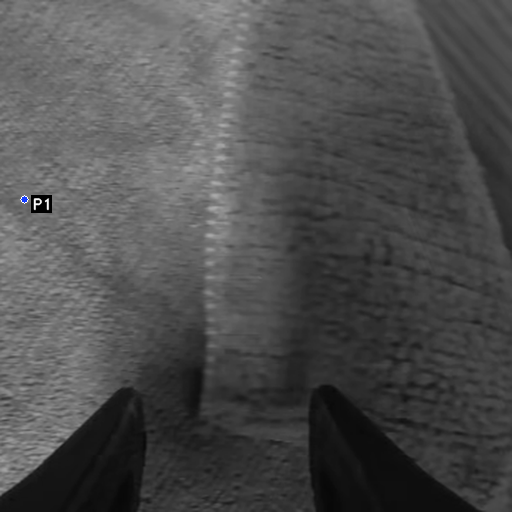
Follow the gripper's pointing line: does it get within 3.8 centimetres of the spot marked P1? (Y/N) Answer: N
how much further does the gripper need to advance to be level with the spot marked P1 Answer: About 2.7 centimetres along the axis.
